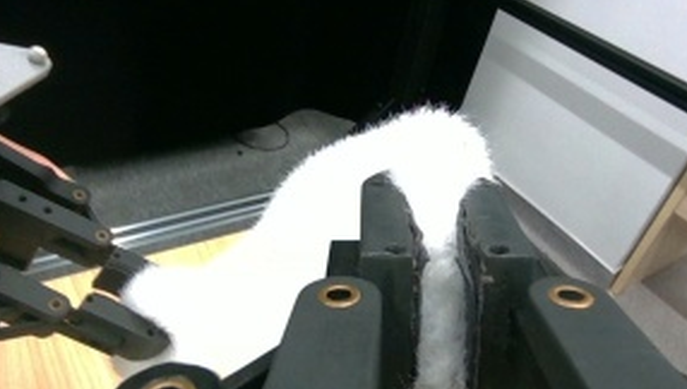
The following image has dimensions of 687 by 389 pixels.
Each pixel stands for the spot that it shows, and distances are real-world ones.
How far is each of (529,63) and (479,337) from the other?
5.111 feet

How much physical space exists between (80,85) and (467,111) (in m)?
1.15

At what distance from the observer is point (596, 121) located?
4.457 feet

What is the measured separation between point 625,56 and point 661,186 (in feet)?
1.49

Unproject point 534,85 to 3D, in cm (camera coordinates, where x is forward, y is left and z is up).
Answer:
(149.2, -56.4, 32.2)

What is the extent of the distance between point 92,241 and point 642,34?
1333mm

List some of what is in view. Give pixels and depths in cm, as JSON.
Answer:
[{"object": "fluff", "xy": [440, 253], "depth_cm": 9.3}]

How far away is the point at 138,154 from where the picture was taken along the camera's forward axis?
1.60 metres

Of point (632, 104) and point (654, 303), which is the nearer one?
point (632, 104)

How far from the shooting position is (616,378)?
5.3 centimetres

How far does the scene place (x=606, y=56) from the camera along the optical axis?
1.00m

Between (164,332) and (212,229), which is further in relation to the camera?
(212,229)

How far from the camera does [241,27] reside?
4.840 feet

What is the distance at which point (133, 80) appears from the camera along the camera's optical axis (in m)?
1.42

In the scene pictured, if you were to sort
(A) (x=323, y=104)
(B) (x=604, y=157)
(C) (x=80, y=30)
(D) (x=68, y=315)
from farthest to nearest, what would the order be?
(A) (x=323, y=104) > (B) (x=604, y=157) > (C) (x=80, y=30) > (D) (x=68, y=315)

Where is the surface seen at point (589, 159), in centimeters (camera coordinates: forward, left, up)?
(140.8, -68.8, 9.7)

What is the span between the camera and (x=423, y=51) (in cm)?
144.4

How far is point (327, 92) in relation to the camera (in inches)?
69.53
